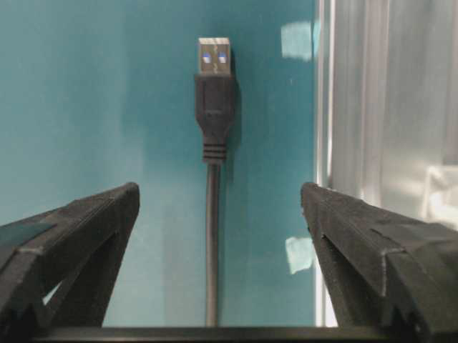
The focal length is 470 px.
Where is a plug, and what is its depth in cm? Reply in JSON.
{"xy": [215, 80], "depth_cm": 17.7}
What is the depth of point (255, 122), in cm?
18.6
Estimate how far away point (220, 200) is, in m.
0.196
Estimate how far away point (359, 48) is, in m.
0.161
